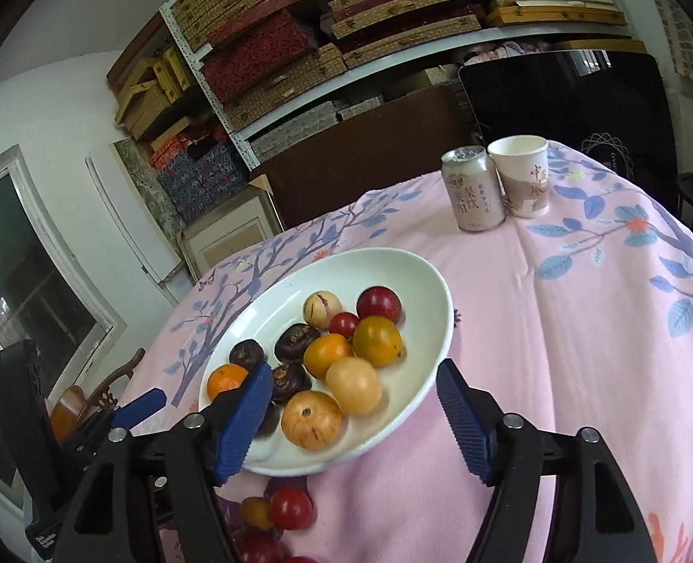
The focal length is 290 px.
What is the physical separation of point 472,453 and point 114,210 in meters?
1.61

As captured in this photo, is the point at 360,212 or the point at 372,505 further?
the point at 360,212

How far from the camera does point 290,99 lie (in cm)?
94.0

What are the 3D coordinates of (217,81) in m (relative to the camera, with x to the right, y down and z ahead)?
(-0.511, -0.783, 0.840)

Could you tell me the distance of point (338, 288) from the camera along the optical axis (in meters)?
0.33

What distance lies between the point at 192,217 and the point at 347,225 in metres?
1.32

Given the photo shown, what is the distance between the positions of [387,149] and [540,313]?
3.116 ft

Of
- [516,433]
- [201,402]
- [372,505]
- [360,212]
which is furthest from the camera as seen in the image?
[360,212]

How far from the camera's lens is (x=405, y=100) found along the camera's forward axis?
2.853ft

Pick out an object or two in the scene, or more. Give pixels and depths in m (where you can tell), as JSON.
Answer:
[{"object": "wooden chair", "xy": [96, 392]}, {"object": "white plate", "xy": [401, 269], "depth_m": 0.281}, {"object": "yellow fruit", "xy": [354, 385], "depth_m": 0.176}, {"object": "paper cup", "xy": [522, 176], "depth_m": 0.248}, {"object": "pink drink can", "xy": [473, 188], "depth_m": 0.278}]

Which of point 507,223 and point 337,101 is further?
point 337,101

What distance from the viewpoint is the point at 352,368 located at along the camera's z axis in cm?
18.2

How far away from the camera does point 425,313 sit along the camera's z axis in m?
0.23

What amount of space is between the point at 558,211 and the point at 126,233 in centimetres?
161.2

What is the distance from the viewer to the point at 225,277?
56.4 cm

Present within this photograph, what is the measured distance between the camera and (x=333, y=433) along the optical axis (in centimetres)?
17.2

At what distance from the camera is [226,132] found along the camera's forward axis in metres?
1.17

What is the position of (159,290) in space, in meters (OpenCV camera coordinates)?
(-0.978, 0.039, 1.273)
